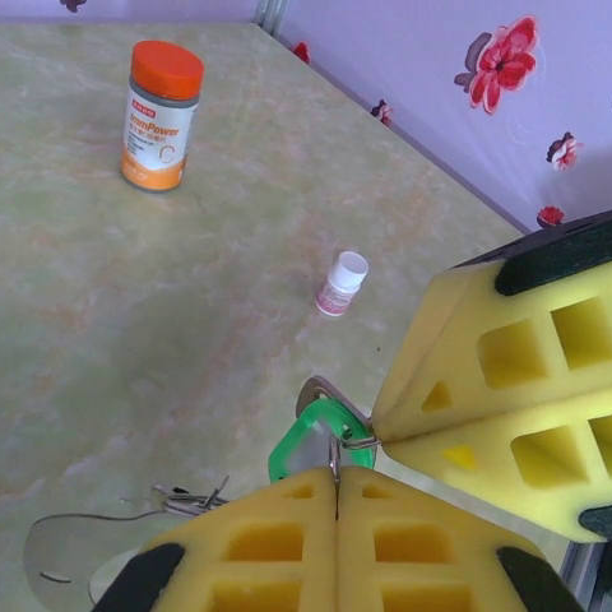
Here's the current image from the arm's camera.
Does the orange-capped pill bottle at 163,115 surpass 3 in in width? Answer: No
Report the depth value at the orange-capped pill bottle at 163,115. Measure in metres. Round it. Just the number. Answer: 0.38
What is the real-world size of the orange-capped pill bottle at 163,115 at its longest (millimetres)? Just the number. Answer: 115
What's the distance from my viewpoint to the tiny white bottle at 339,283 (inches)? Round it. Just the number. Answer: 16
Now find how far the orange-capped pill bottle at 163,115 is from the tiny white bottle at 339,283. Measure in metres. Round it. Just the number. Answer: 0.18
